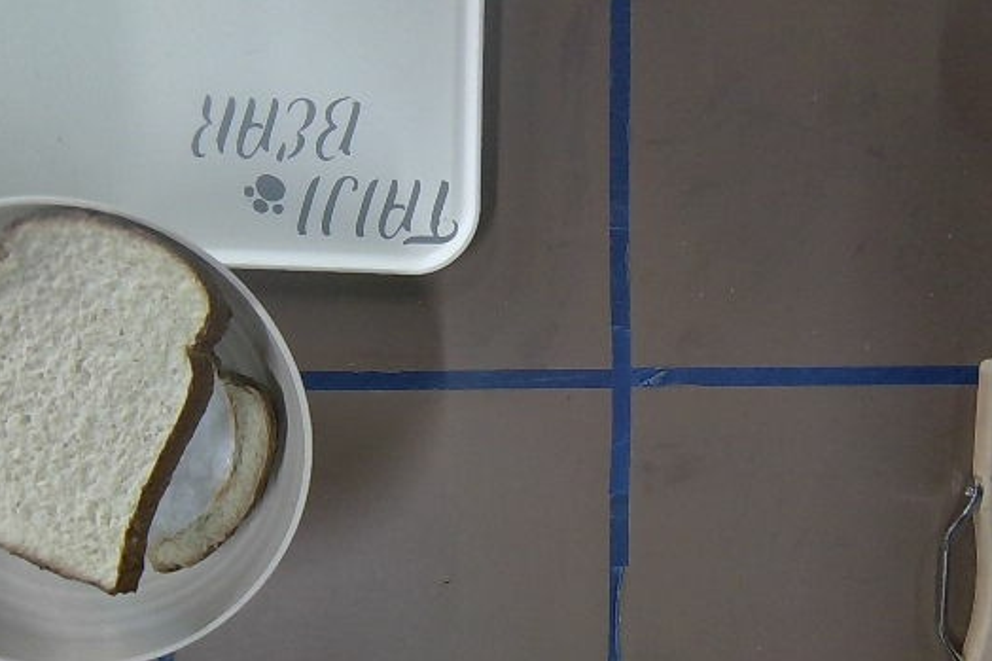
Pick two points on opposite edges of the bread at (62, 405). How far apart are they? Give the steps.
Real size: about 13.5 cm
Opposite edges: (7, 547), (133, 224)
Apparent size = sqrt((133 - 7)^2 + (547 - 224)^2) = 347 px
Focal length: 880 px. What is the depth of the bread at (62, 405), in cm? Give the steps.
Depth = focal length * real size / apparent size = 880 * 13.5 / 347 = 34.2 cm
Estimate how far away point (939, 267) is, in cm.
45.4
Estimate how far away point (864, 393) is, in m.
0.461
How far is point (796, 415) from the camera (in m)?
0.462
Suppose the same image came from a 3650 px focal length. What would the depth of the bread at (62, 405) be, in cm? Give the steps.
Depth = focal length * real size / apparent size = 3650 * 13.5 / 347 = 142.0 cm
